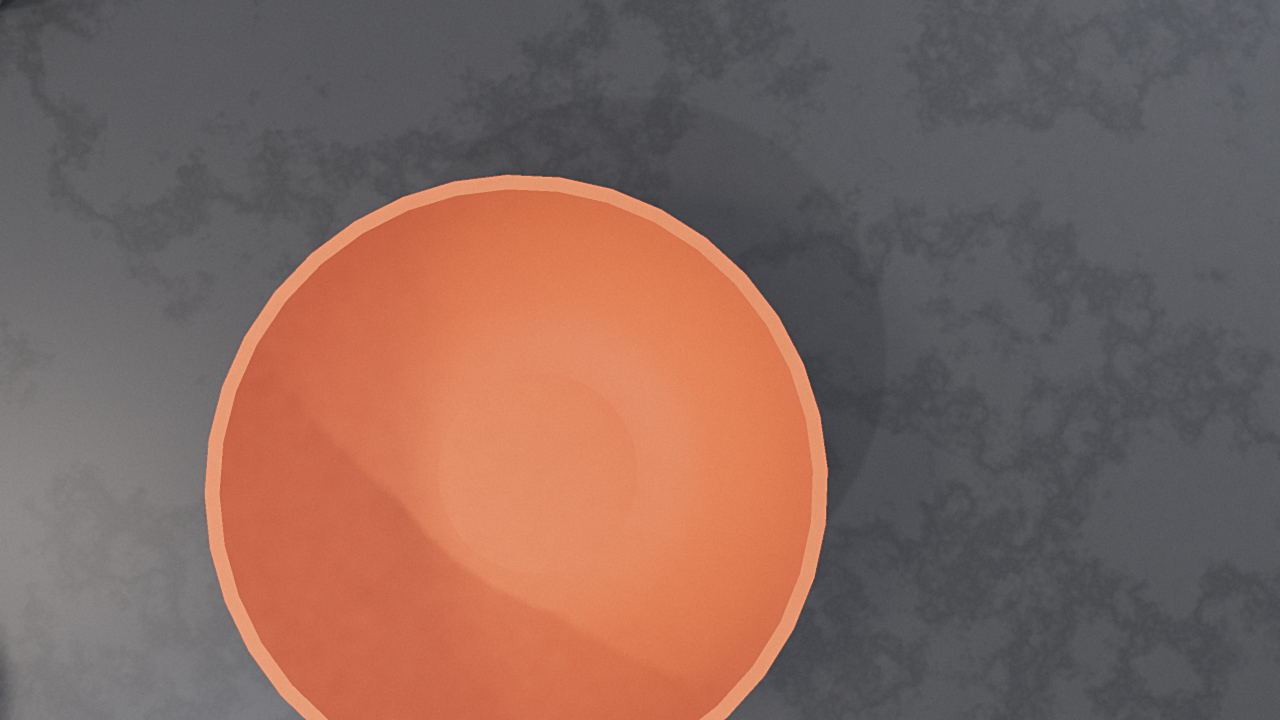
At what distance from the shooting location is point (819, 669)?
0.258 meters

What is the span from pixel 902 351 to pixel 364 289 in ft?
0.437

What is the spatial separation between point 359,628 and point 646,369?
9.0 cm

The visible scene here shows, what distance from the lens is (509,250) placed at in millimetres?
240

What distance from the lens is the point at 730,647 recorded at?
0.224 m

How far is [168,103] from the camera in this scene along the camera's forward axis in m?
0.267

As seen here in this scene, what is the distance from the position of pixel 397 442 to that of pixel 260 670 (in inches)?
2.63

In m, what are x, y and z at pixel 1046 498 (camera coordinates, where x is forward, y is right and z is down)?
(0.260, 0.103, 0.035)

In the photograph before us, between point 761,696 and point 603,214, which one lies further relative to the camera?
point 761,696

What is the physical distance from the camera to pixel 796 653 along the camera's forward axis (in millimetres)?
258

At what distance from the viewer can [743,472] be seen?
242 millimetres

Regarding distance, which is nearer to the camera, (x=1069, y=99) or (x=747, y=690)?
(x=747, y=690)

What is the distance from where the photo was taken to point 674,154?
10.47 inches

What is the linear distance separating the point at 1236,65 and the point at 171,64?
10.88 inches

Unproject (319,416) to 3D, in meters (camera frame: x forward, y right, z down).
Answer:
(0.240, -0.075, 0.013)

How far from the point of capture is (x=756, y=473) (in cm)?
23.8

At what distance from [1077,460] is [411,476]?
16.7 centimetres

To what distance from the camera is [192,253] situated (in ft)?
0.867

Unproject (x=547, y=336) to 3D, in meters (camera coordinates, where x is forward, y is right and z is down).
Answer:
(0.258, -0.023, -0.006)

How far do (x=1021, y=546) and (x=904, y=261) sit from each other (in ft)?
0.255

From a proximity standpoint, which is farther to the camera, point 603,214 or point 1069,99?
point 1069,99
